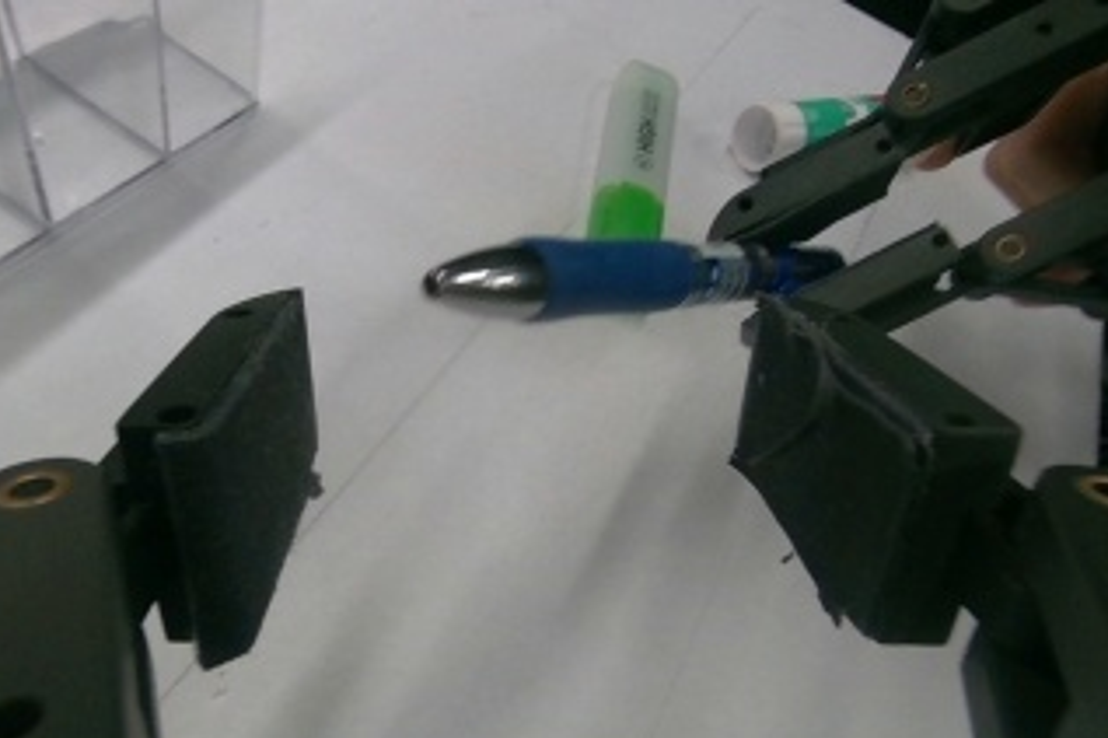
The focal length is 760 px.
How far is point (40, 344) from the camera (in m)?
0.18
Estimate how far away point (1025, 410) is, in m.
0.27
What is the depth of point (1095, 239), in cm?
13.3
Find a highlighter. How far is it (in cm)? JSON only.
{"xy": [630, 190], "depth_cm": 24.9}
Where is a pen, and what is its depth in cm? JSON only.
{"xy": [536, 278], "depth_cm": 10.1}
